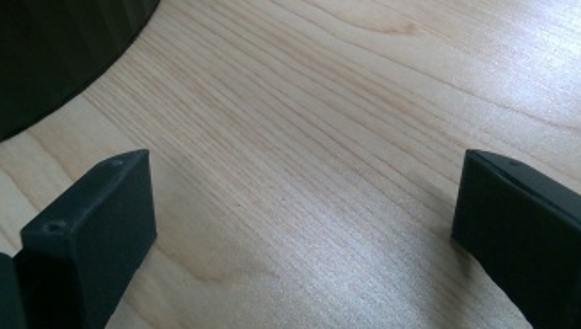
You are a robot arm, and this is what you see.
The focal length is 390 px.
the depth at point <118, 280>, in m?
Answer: roughly 0.072 metres
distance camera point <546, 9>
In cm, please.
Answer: roughly 14.2 centimetres
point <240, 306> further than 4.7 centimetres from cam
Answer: yes
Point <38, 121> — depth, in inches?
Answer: roughly 4.5 inches
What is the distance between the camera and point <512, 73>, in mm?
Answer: roughly 128 millimetres
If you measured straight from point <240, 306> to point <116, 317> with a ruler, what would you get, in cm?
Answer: roughly 3.0 centimetres
